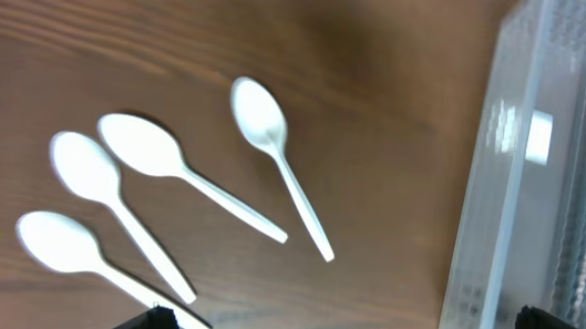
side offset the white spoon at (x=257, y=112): 0.074 metres left
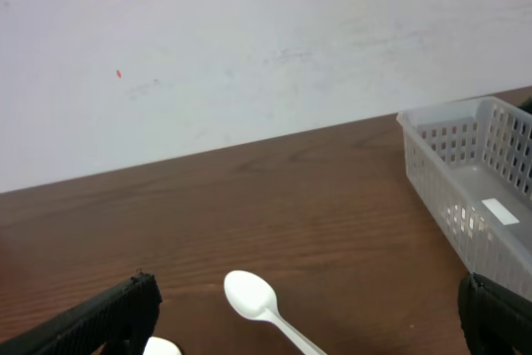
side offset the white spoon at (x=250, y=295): 0.050 metres left
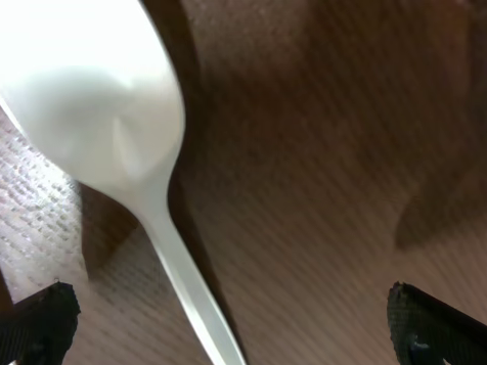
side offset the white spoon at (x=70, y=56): 0.035 metres left
